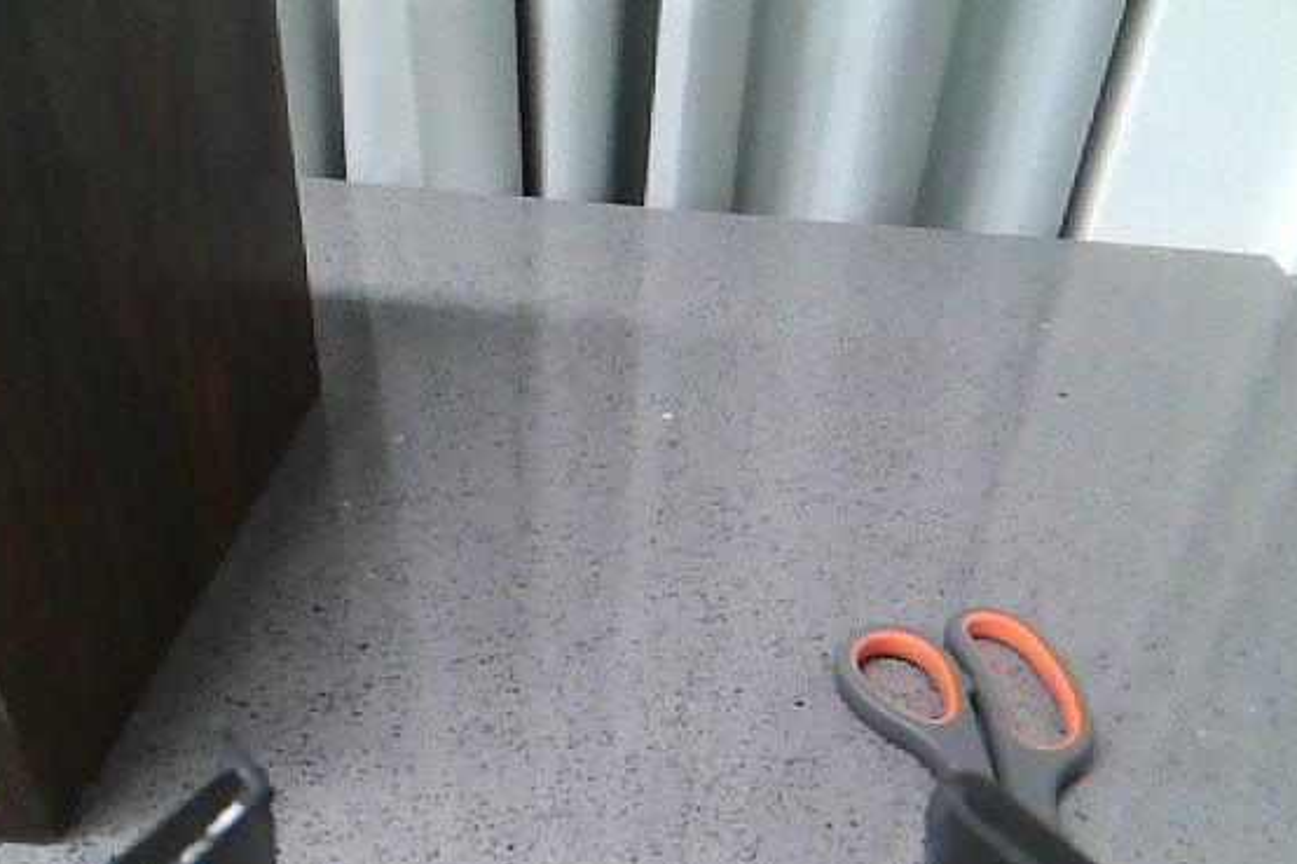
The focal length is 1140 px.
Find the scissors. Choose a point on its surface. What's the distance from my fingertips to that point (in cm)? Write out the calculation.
Where the fingertips would meet: at (622, 849), depth ≈ 11.7 cm
Scissors: at (972, 736), depth ≈ 35.6 cm
Forward = object depth − fingertip depth = 35.6 − 11.7 = 23.9 cm
Right of the fingertips ≈ 11.0 cm
Down from the fingertips ≈ 3.0 cm
Distance = √(forward² + right² + down²) = √(23.9² + 11.0² + 3.0²) = 26.5 cm
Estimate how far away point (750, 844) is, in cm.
33.2
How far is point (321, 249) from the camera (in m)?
0.639
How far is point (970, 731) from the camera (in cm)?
35.6
